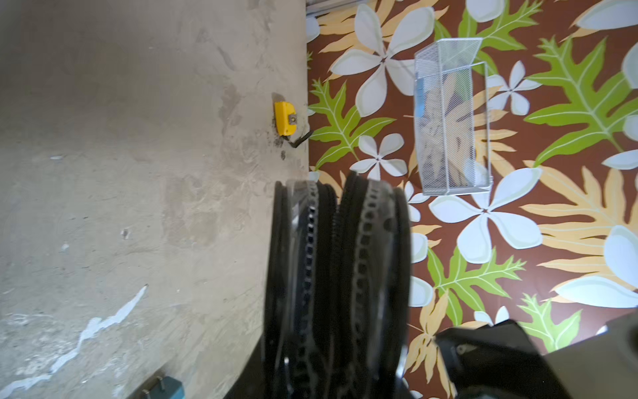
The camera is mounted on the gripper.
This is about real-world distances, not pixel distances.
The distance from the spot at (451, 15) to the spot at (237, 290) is 69.5 cm.
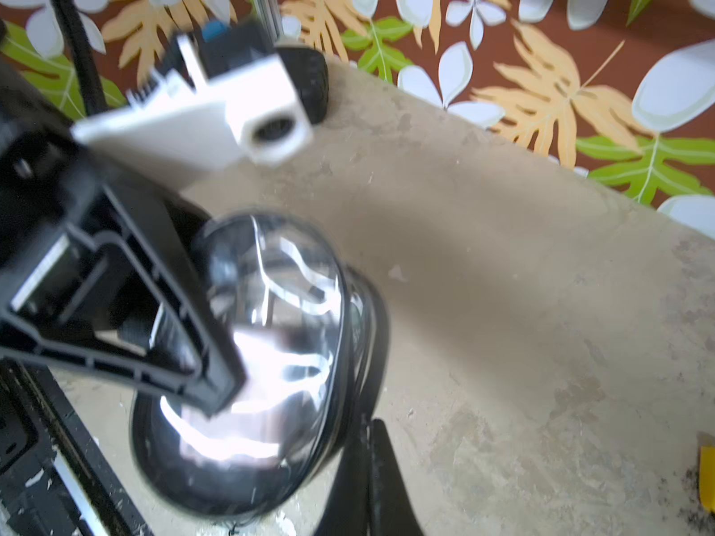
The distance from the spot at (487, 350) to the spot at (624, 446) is 16.1 cm.
